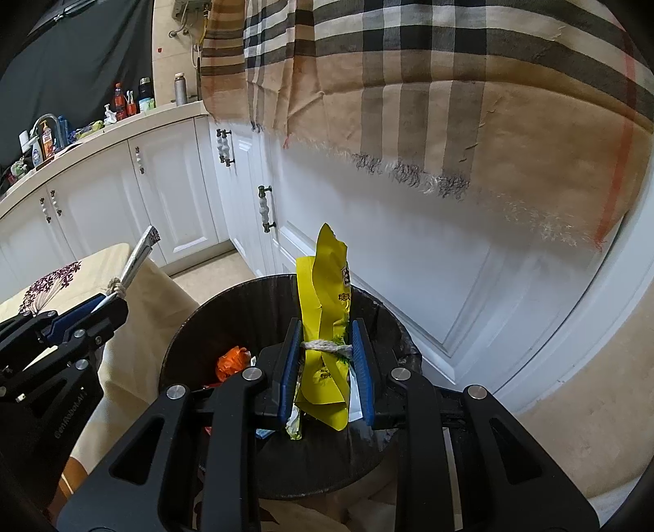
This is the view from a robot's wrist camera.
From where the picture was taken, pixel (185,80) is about 98.0 centimeters away.
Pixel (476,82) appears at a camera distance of 10.9 centimeters.
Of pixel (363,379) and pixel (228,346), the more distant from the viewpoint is pixel (228,346).
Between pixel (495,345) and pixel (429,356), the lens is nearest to pixel (495,345).
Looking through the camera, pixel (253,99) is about 33.1 centimeters away.
